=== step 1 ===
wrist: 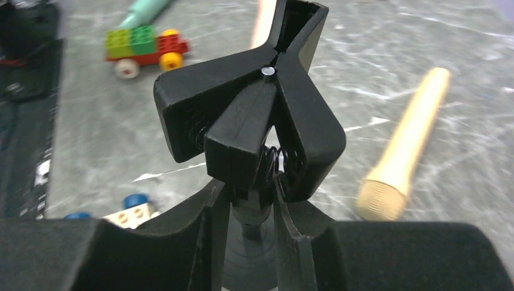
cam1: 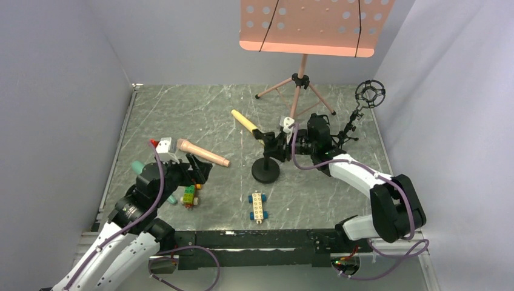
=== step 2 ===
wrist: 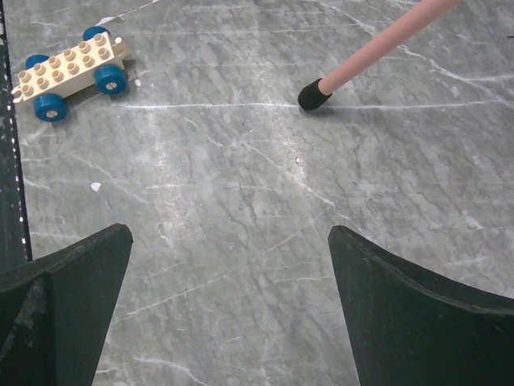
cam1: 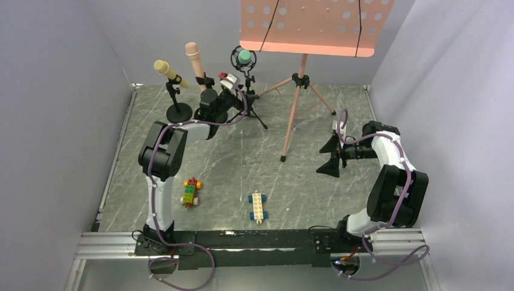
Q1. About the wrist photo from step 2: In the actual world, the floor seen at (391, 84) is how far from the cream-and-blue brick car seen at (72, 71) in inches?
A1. 11.0

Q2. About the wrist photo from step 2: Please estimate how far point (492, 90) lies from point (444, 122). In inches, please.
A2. 1.8

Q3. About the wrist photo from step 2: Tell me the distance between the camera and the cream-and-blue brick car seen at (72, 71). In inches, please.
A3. 12.0

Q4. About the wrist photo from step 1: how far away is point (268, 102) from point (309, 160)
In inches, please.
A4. 0.8

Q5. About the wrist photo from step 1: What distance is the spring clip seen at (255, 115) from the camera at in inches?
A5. 2.8

